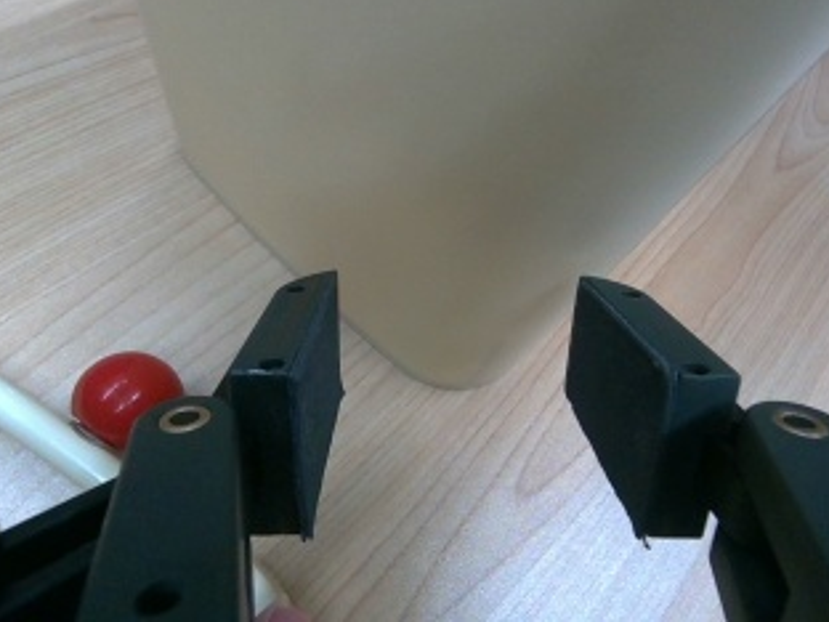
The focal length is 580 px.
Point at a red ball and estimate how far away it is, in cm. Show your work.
Position in the image: (131, 381)
Edge pixels: (86, 426), (158, 360)
Apparent size = √((158 - 86)² + (426 - 360)²) = 98 px
True size ≈ 2.1 cm
Depth = focal length × true size / apparent size = 580 × 2.1 / 98 = 12.4 cm
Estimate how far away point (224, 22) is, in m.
0.109
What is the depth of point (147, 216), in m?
0.180
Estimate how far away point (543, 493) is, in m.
0.159
